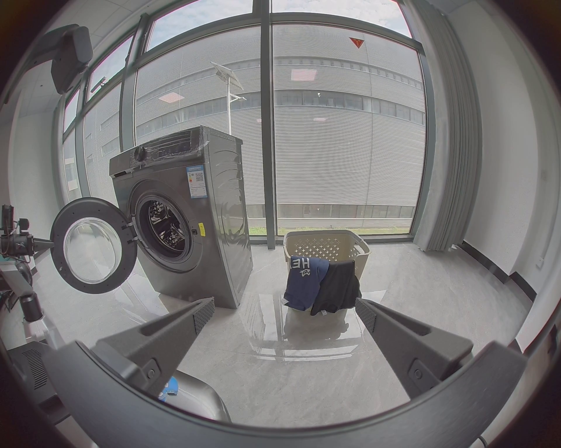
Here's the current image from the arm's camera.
Operator: Compute the depth of point (259, 205) in camera coordinates. (in millimeters)
Robot: Maybe 1256 mm.
Operator: Compute the depth of point (415, 281) in camera coordinates. (in millimeters)
Robot: Maybe 787 mm.
Operator: Compute the depth of point (414, 169) in camera coordinates. (in millimeters)
Robot: Maybe 1079 mm.
Operator: Compute the depth of point (345, 271) in camera coordinates. (in millimeters)
Robot: Maybe 571 mm.
